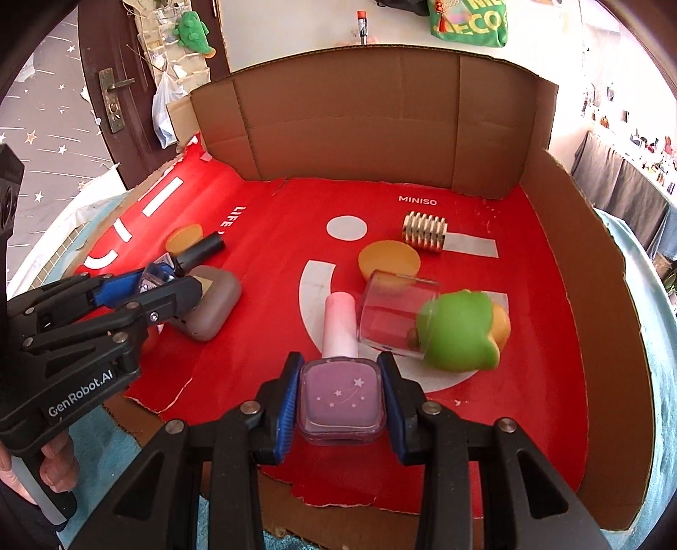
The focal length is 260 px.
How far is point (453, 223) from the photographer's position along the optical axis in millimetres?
196

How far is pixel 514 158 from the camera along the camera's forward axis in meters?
0.169

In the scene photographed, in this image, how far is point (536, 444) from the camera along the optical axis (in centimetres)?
8.3

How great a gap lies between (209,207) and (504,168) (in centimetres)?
29.4

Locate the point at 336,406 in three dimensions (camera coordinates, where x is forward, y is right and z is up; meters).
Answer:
(0.092, -0.001, -0.043)

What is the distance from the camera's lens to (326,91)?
178 mm

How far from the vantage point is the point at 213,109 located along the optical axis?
209mm

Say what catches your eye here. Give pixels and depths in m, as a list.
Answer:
- red liner (275, 219): 0.217 m
- pink nail polish bottle (341, 396): 0.095 m
- green toy (459, 330): 0.098 m
- gold ridged roller (425, 234): 0.164 m

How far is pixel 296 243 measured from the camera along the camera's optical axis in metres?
0.193

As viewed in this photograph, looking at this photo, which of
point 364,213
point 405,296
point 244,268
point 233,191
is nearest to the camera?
point 405,296

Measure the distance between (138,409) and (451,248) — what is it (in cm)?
22.9

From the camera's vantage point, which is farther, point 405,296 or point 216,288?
point 216,288

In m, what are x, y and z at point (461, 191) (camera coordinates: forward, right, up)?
(0.215, 0.117, 0.098)

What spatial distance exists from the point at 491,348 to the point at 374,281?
65mm

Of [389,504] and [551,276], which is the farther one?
[551,276]

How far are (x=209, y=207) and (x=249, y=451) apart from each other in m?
0.252

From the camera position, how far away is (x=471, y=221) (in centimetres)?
19.6

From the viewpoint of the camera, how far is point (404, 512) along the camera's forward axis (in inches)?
3.01
